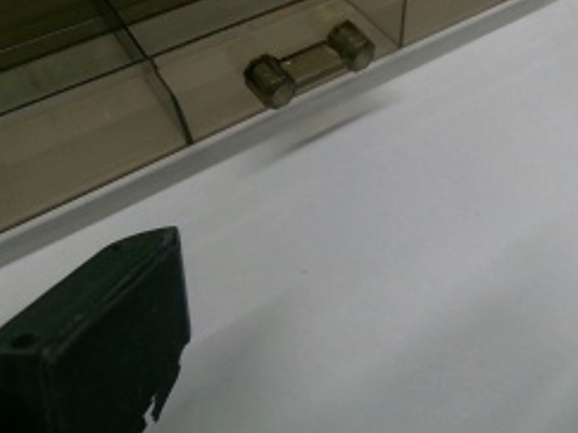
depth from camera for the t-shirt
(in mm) can't see any t-shirt
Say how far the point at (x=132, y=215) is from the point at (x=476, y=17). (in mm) 130
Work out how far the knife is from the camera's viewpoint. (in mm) no knife in view
